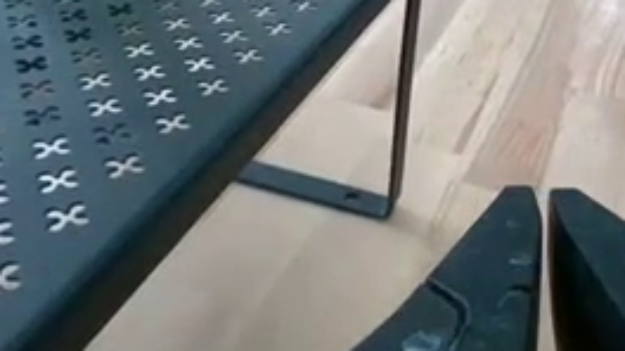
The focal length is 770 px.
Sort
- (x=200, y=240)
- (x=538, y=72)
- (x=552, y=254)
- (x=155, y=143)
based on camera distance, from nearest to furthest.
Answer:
(x=552, y=254) < (x=155, y=143) < (x=200, y=240) < (x=538, y=72)

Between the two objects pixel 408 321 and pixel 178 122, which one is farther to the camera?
pixel 178 122

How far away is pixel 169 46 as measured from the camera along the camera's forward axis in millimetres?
192

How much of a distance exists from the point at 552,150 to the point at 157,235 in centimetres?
29.2

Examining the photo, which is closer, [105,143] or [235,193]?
[105,143]

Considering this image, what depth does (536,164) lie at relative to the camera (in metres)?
0.383

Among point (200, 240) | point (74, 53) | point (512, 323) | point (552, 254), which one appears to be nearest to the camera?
point (512, 323)

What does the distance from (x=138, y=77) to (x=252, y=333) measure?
0.468ft

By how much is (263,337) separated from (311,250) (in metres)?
0.049

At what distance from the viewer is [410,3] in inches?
11.17

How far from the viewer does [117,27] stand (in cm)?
20.0

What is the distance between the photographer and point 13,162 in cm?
15.5

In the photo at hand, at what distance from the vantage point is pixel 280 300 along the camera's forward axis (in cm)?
31.2

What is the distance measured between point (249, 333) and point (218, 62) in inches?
5.55

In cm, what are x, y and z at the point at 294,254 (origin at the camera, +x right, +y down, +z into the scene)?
(-0.6, 3.3, 33.3)

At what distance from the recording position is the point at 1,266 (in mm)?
133

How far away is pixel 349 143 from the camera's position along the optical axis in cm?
39.7

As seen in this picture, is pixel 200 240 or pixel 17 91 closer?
pixel 17 91

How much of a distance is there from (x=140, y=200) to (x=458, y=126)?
287 mm

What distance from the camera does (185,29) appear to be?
19.9 centimetres

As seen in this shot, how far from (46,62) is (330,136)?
0.229m

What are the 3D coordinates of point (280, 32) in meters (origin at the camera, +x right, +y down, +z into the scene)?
(-0.008, -0.037, 0.201)

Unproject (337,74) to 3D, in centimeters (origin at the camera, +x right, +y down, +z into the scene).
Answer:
(1.5, -5.9, 45.3)
